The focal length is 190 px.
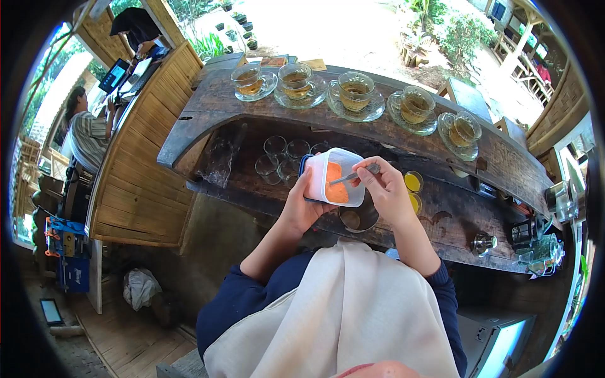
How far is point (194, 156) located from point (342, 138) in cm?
46.3

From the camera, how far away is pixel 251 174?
1.813 ft

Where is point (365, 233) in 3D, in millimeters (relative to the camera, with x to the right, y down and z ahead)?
(155, 96, 479)

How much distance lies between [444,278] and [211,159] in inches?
26.17

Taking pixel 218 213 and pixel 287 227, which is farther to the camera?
pixel 218 213

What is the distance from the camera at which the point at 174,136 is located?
0.46 meters

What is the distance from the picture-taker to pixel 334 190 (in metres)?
0.34

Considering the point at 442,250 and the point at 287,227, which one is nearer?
the point at 287,227

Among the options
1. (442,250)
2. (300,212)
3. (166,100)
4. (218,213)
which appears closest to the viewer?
(300,212)

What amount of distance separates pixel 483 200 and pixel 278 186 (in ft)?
2.33

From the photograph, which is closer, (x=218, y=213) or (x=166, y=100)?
(x=166, y=100)

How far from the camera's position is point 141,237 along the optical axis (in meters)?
0.86

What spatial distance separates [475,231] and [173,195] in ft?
5.40

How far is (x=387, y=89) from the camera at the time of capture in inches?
16.64

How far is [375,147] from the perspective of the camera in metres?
0.56

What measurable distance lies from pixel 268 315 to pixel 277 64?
78.0 centimetres

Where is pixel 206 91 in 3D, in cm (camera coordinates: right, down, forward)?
(-31.8, -33.7, 49.5)

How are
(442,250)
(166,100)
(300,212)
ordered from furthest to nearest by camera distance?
1. (166,100)
2. (442,250)
3. (300,212)

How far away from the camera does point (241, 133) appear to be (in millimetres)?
572

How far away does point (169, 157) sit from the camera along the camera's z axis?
0.44m

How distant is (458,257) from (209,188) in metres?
0.80

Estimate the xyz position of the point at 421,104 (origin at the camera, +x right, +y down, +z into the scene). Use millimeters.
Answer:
(287, -227, 373)

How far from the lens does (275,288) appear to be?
0.24 metres
